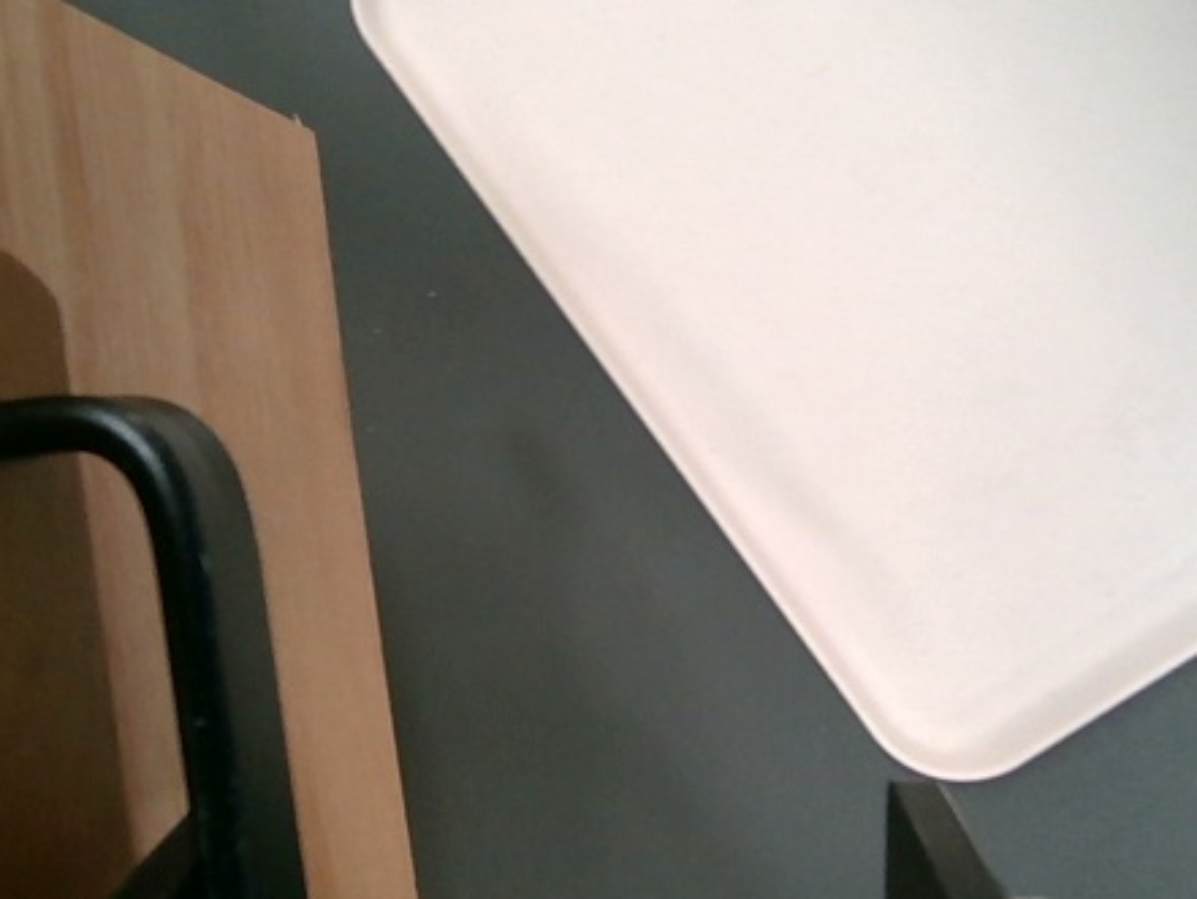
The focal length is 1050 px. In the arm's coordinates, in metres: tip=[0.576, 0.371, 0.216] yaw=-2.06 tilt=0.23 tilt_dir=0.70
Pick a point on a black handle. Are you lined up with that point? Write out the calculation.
Black handle: pixel (218, 607)
Going straight down, the gripper lands at: (745, 556)
Error right in the picture: about -0.032 m
Error up in the picture: about 0.036 m (as if seen from straight overhead; perspective puts the point's pixel below the landing spot)
Picture right, in the arm's axes = (cos(yaw), sin(yaw)) = (cos(-2.06), sin(-2.06)) = (-0.470, -0.883)
Picture up, in the arm's axes = (-sin(yaw), cos(yaw)) = (0.883, -0.470)
Move = error right * picture right + error up * picture up = -0.032 * (-0.470, -0.883) + 0.036 * (0.883, -0.470) = (0.047, 0.011) m
Target = tip + move = (0.576, 0.371) + (0.047, 0.011) = (0.623, 0.382) m
Distance to move = sqrt(0.047^2 + 0.011^2) = 0.048 m
Lined up (within 0.02 m)? 0.048 >= 0.02, so no
